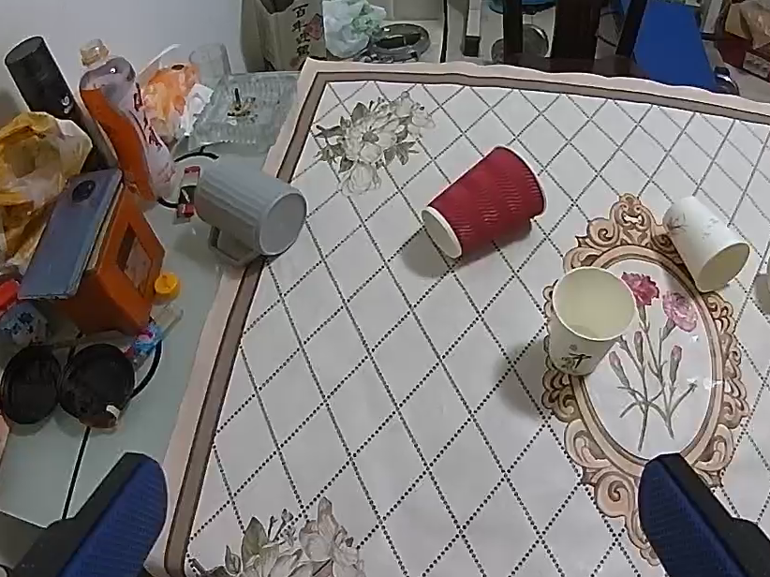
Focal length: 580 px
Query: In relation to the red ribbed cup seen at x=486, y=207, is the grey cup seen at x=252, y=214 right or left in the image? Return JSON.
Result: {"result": "left"}
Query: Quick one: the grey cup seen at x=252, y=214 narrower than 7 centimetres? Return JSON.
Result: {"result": false}
